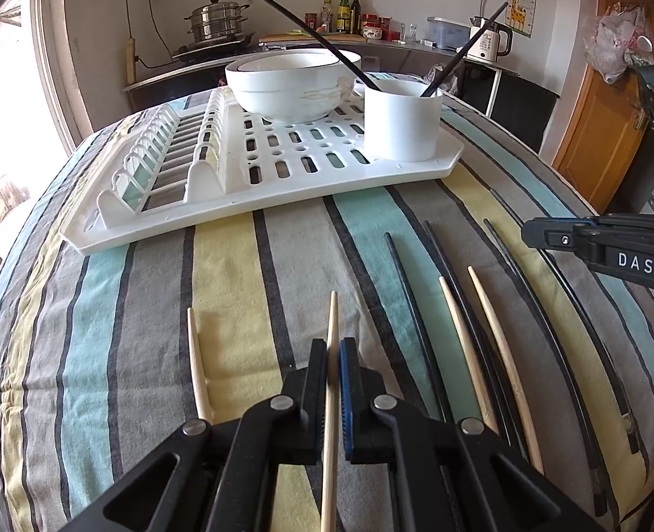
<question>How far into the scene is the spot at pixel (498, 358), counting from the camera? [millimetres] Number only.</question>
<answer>127</answer>
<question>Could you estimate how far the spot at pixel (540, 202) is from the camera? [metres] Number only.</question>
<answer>0.221</answer>
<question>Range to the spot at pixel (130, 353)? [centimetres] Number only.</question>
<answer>12.6</answer>
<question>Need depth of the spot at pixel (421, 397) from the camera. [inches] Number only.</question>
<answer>4.6</answer>
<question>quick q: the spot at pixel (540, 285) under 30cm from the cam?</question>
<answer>Yes</answer>
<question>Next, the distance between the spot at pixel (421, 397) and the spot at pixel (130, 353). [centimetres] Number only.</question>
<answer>15.6</answer>
